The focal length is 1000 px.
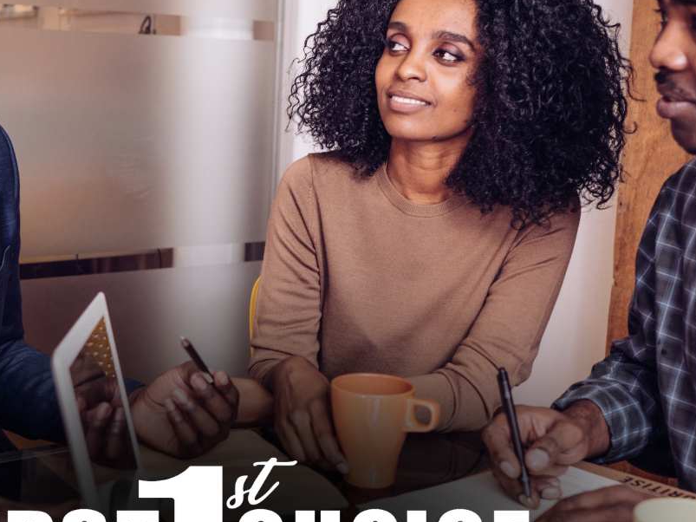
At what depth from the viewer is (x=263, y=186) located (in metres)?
3.57

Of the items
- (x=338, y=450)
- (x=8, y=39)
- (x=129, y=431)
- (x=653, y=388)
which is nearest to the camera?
(x=129, y=431)

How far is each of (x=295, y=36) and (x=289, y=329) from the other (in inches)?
72.3

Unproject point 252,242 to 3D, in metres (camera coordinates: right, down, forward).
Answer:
(-0.35, -0.07, 3.57)

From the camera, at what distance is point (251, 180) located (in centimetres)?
353

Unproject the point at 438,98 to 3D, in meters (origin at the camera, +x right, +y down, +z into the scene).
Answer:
(0.17, -0.32, 1.96)

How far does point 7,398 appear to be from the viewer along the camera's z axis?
1.59 m

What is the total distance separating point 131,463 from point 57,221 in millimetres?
2080

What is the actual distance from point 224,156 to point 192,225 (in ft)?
0.88

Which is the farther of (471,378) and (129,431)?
(471,378)

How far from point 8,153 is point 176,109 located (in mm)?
1536

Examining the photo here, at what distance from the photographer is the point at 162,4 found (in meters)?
3.16

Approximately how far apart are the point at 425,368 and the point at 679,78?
0.74 metres

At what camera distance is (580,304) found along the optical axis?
130 inches

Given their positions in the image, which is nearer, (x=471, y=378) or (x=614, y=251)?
(x=471, y=378)

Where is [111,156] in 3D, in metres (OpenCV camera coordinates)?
(-0.76, -0.33, 3.10)

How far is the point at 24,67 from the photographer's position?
2839 mm

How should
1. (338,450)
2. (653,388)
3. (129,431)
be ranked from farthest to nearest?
(653,388) → (338,450) → (129,431)

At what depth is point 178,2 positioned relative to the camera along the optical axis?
3.20 metres

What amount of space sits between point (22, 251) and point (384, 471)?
2.09m

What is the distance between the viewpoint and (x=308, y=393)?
57.0 inches

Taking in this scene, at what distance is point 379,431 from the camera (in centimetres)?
118

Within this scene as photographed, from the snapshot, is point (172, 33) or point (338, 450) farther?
point (172, 33)
